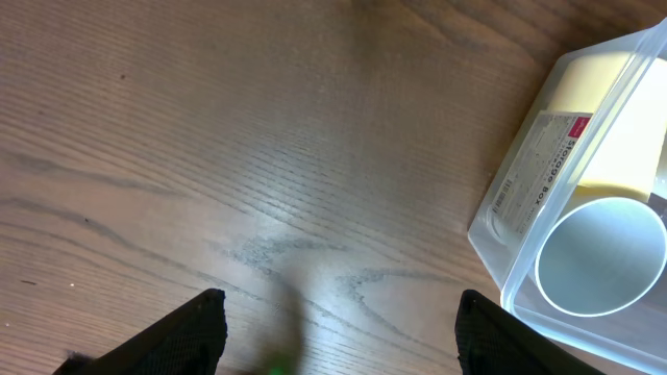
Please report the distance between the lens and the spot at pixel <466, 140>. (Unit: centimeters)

26.7 centimeters

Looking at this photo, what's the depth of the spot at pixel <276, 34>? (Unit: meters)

0.247 meters

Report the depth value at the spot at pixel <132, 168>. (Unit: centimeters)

27.6 centimeters

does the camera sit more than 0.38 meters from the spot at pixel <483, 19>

no

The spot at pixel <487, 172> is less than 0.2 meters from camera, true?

no

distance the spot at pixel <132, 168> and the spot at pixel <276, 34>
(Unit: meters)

0.159 meters

